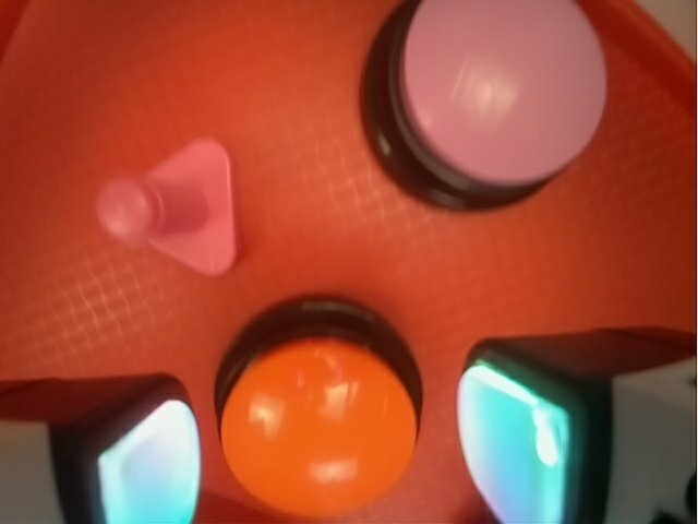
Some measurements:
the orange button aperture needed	3 in.
